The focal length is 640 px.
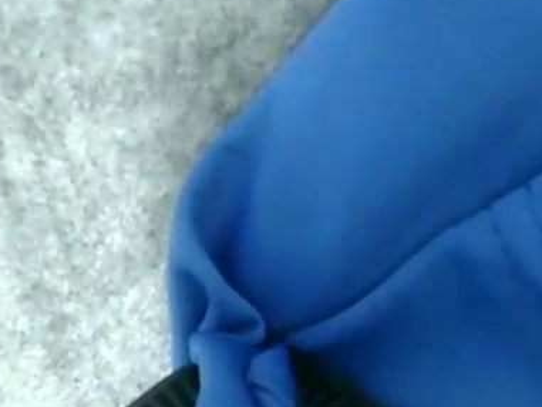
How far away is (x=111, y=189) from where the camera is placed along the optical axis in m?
0.116

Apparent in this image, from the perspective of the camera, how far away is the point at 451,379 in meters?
0.112

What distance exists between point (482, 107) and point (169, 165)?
0.174ft

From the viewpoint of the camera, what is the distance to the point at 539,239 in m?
0.103

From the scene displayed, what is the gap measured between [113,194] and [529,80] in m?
0.072

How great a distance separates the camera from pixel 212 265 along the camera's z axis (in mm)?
109

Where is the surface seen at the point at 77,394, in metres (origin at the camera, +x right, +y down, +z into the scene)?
(-0.039, 0.038, 0.128)

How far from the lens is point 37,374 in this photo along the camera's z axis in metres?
0.127

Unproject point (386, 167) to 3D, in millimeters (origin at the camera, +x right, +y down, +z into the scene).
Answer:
(19, -6, 104)

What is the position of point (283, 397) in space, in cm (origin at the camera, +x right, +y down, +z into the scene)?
(0.2, 3.3, 10.7)

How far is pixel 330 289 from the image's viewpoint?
0.367ft

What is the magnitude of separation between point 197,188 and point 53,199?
0.028m

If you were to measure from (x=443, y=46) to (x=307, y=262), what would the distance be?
0.134 feet

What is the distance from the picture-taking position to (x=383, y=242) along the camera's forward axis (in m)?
0.108

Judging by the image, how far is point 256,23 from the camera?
107 mm

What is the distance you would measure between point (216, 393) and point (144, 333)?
0.083ft

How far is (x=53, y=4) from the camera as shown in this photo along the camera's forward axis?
4.22 inches

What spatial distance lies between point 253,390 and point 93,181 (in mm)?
46
